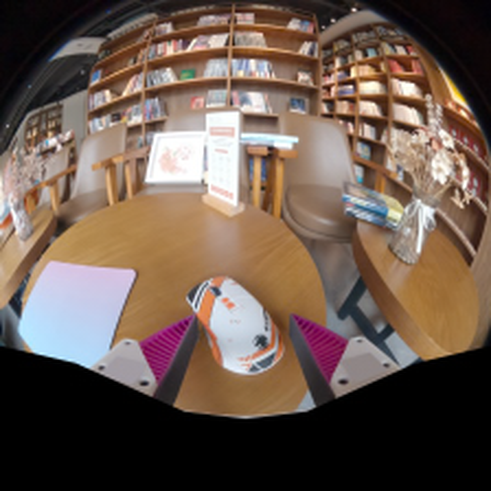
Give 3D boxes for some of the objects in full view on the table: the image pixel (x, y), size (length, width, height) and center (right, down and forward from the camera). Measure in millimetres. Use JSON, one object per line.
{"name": "white orange computer mouse", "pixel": [242, 336], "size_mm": [101, 61, 45], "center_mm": [-11, 80, 174]}

